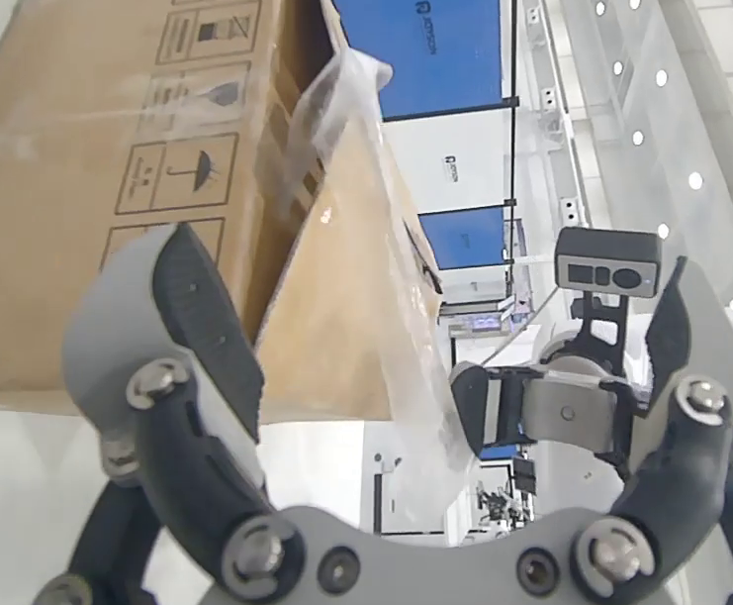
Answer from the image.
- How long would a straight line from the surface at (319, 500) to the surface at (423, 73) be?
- 113.7 in
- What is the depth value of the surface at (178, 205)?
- 7.5 in
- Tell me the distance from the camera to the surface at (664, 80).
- 252.9 in
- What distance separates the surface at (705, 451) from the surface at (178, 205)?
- 7.3 in
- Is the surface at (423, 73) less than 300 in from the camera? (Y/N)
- Y
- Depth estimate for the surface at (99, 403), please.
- 3.2 in
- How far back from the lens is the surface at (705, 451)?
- 2.6 in
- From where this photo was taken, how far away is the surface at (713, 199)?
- 243.6 in
